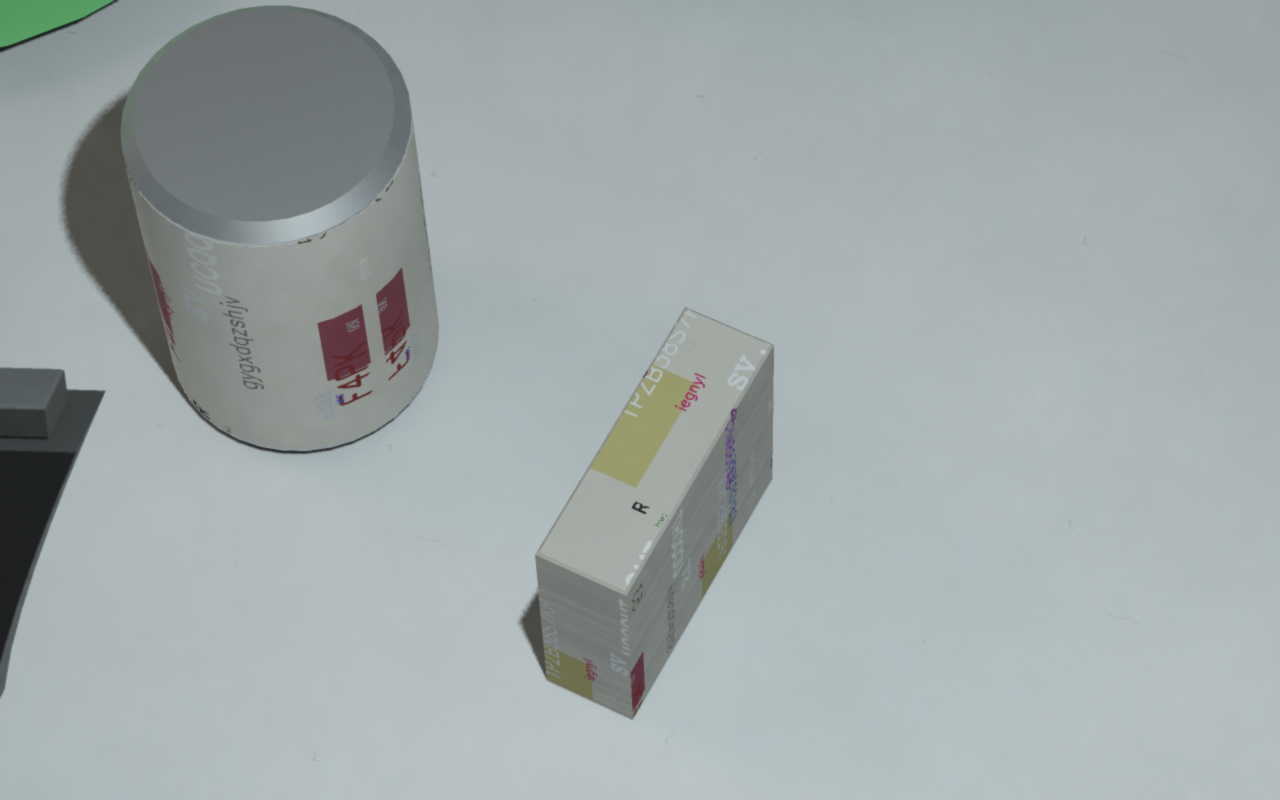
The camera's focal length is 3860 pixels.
The can @ <284, 225> has a depth from the camera of 959 mm.
The point at <1031, 6> has a depth from the camera of 1124 mm.
The box @ <657, 512> has a depth from the camera of 960 mm.
